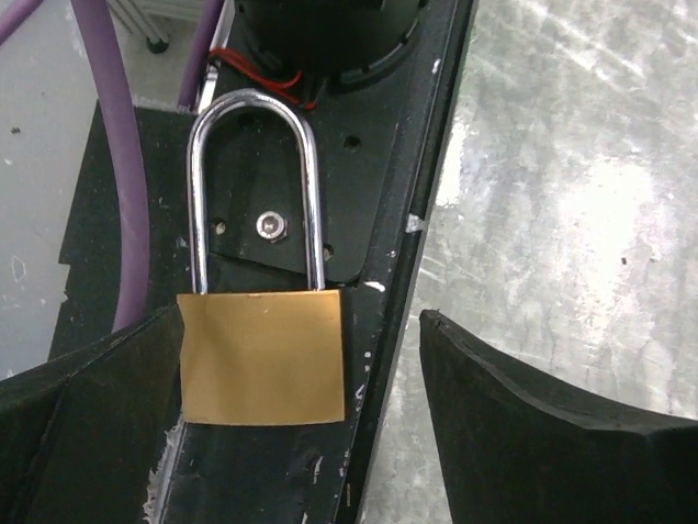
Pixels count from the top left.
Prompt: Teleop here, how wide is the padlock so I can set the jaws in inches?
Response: 1.8 inches

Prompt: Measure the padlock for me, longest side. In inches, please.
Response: 4.5 inches

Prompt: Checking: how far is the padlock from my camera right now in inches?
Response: 6.3 inches

